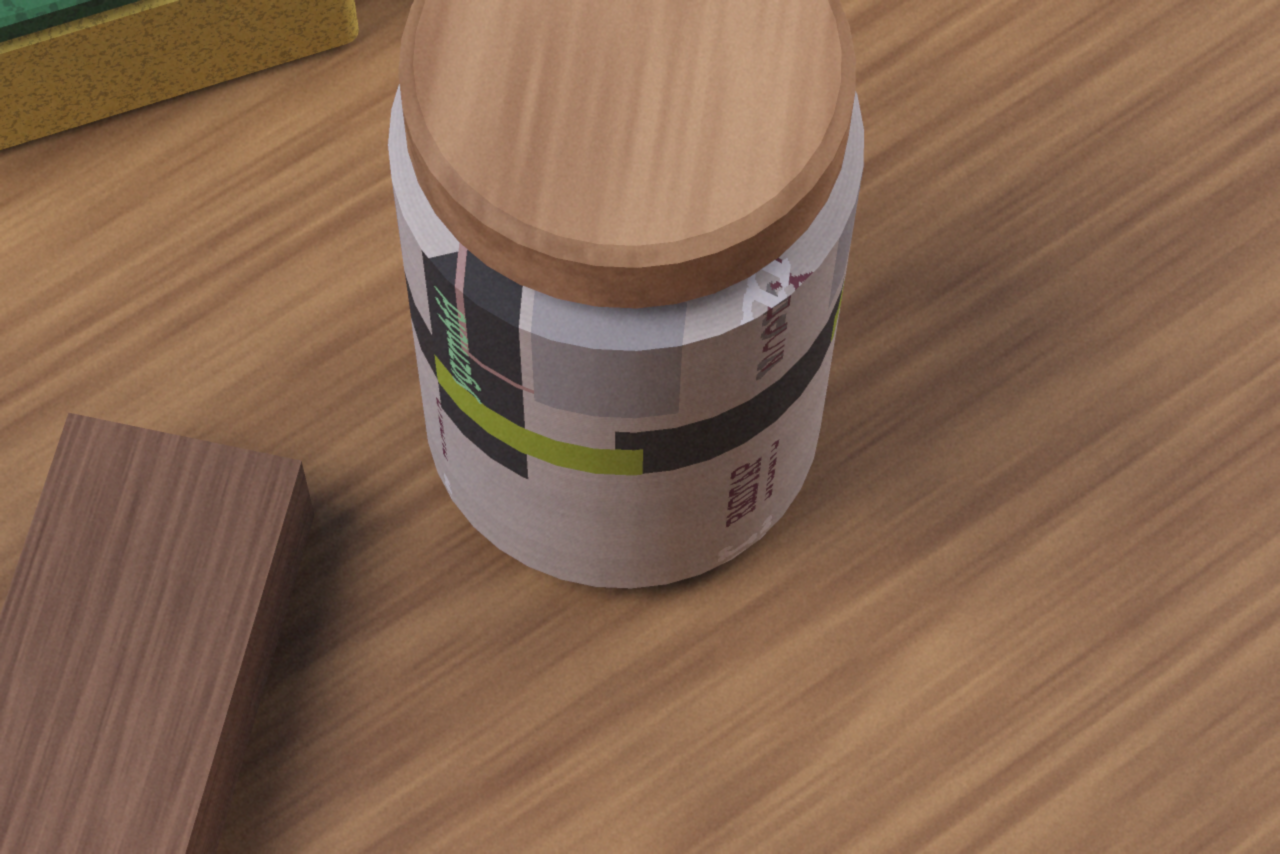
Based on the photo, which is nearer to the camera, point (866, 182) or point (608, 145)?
point (608, 145)

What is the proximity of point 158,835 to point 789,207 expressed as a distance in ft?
0.442

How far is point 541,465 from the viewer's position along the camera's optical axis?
40.2 centimetres

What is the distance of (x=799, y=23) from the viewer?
361mm

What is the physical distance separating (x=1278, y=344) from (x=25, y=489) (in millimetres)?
206

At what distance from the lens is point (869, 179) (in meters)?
0.477

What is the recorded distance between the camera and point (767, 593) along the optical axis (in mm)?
446

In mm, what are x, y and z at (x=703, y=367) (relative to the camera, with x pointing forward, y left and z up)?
(372, -8, 8)

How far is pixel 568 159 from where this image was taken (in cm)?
35.2

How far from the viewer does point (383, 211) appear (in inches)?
18.65

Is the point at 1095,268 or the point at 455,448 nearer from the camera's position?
the point at 455,448

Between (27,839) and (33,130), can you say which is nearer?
(27,839)

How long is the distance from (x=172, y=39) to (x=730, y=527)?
126 mm

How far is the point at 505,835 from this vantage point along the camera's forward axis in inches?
16.87

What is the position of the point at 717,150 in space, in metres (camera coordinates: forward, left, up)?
(0.353, -0.010, 0.035)

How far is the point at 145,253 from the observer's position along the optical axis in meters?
0.470

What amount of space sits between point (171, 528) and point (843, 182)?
122 millimetres
